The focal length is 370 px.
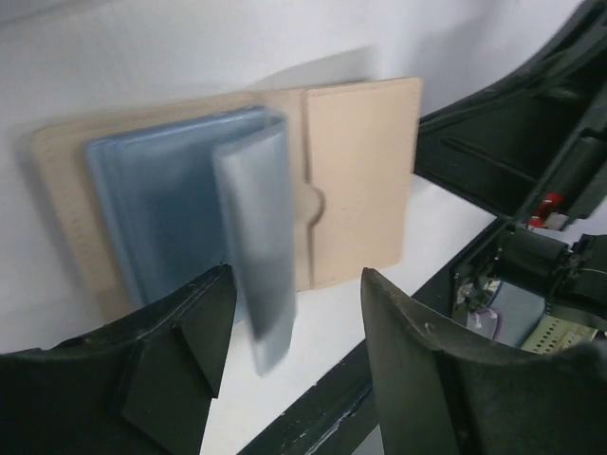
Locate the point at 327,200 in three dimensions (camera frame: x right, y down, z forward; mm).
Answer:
(9, -14, 175)

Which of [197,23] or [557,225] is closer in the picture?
[197,23]

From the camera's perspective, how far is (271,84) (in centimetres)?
15.7

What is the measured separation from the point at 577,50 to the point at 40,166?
0.687ft

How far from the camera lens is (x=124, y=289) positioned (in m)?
0.14

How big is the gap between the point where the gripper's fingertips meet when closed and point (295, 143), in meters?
0.05

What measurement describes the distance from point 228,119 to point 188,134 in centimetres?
1.7

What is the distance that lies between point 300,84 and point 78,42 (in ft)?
0.29

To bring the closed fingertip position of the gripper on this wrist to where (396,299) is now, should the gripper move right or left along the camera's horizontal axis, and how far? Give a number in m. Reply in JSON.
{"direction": "right", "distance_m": 0.029}

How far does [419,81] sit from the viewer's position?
0.17 metres

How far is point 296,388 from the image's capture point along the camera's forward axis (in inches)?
9.87

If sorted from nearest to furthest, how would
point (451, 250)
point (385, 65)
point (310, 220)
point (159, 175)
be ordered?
point (159, 175) < point (310, 220) < point (385, 65) < point (451, 250)

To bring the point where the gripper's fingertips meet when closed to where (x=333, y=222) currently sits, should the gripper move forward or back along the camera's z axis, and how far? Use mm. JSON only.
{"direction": "forward", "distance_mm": 33}

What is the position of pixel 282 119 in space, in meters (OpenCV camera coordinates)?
(-0.010, -0.044, 0.146)

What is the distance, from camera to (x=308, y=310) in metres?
0.23

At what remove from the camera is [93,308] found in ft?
0.46

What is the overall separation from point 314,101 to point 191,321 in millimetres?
101

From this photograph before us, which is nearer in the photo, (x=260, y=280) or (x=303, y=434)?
(x=260, y=280)

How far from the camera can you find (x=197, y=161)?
5.35 inches

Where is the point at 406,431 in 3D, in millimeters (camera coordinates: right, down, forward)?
(21, 42, 77)

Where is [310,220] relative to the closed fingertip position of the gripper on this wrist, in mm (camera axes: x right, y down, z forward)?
(6, -21, 28)

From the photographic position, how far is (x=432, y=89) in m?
0.23

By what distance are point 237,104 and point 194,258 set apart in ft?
0.21

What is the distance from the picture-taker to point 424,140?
0.648 ft

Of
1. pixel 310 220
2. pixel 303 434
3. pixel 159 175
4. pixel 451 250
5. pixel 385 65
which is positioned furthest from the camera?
pixel 451 250

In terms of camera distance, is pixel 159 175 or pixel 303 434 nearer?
pixel 159 175

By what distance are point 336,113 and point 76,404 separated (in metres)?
0.14
